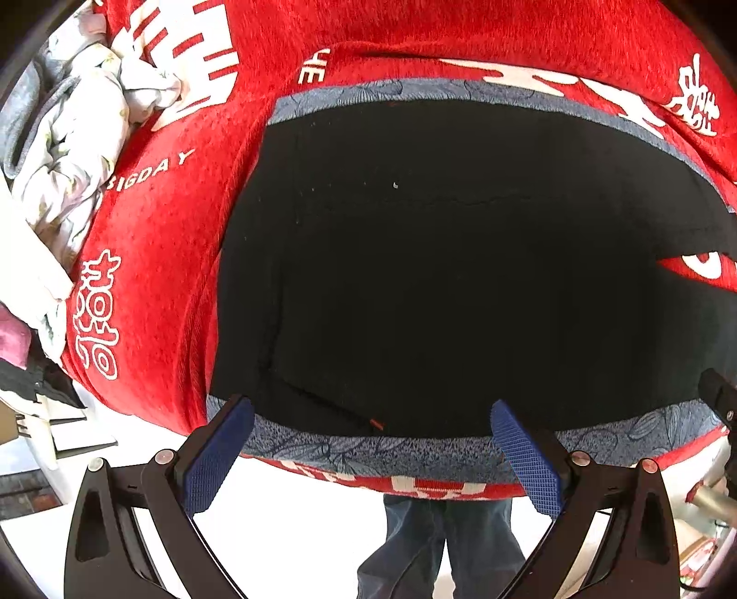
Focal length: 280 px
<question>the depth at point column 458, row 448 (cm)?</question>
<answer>12.8 centimetres, roughly.</answer>
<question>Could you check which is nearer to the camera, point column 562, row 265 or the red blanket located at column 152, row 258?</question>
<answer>Point column 562, row 265 is closer.</answer>
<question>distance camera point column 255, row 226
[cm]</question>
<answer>16.9 centimetres from the camera.</answer>
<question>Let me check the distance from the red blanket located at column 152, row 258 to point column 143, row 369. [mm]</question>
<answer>Approximately 104 millimetres.</answer>
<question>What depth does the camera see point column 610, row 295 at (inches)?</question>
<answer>Looks like 4.7 inches.</answer>
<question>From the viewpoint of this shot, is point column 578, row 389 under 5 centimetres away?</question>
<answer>no</answer>
